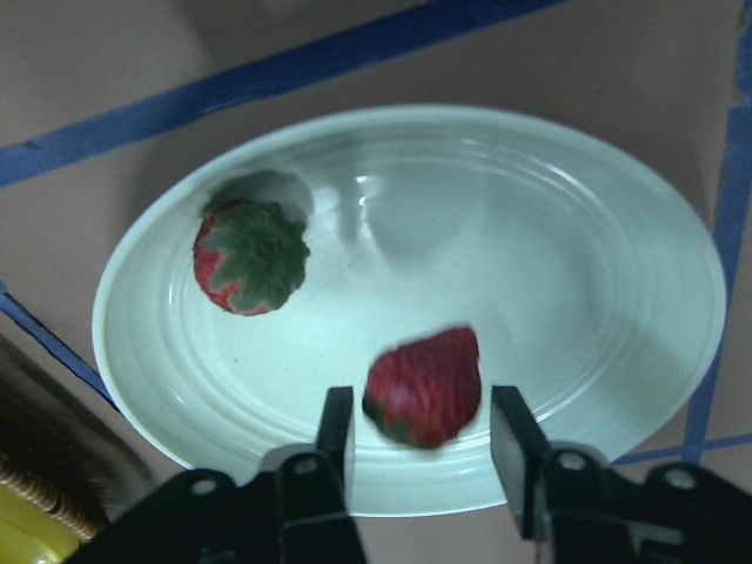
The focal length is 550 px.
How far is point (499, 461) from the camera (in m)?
0.144
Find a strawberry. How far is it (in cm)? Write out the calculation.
Position in the image: (421, 396)
Opposite edges: (366, 413), (478, 376)
Span in pixels = sqrt((478 - 366)**2 + (413 - 376)**2) = 118 px
True span ~ 3.3 cm
Depth = focal length * true span / span in pixels = 550 * 3.3 / 118 = 15.4 cm
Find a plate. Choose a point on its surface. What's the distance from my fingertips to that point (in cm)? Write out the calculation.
Where the fingertips would meet: at (424, 413), depth ~ 15.9 cm
Plate: at (505, 223), depth ~ 16.2 cm
Ahead = object depth - fingertip depth = 16.2 - 15.9 = 0.3 cm
Right of the fingertips ~ 2.4 cm
Down from the fingertips ~ -5.5 cm
Total distance = sqrt(ahead**2 + right**2 + down**2) = sqrt(0.3**2 + 2.4**2 + (-5.5)**2) = 6.0 cm
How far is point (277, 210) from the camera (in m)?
0.149
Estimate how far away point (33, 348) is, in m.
0.203
